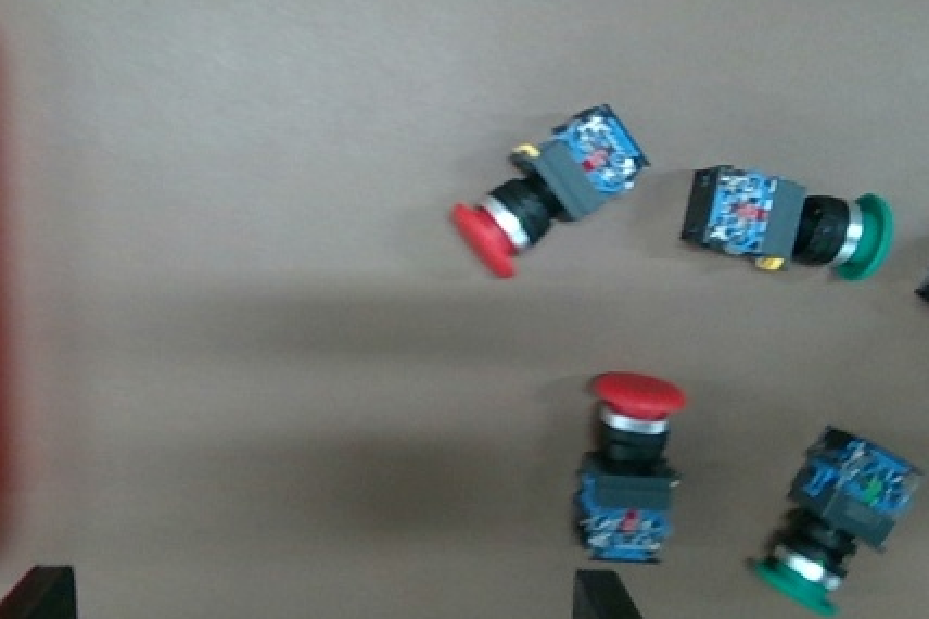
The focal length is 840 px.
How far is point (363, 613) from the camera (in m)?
0.389
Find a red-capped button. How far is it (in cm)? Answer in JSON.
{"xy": [645, 398], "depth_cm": 35.5}
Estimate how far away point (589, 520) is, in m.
0.364
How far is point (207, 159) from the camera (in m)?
0.364
